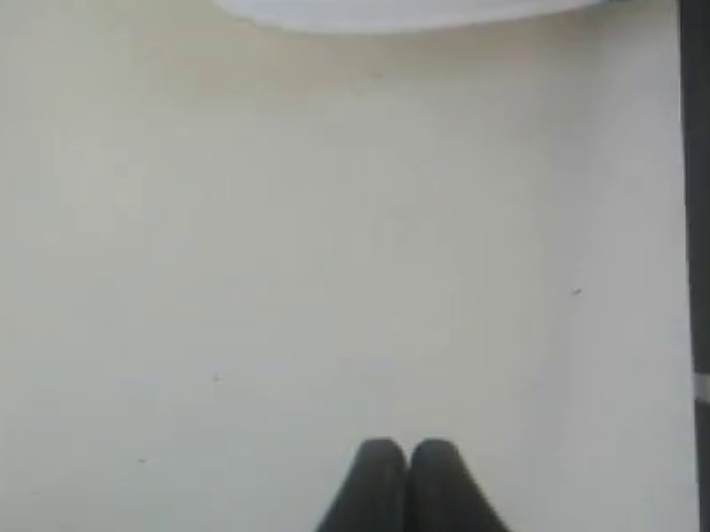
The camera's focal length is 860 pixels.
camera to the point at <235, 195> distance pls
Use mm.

237 mm

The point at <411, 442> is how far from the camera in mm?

229 mm

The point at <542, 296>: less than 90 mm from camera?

no

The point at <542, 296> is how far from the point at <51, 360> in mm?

141 mm

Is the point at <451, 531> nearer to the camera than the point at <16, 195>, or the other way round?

the point at <451, 531>

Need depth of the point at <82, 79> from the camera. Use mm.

247 mm

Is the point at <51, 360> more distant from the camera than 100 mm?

yes

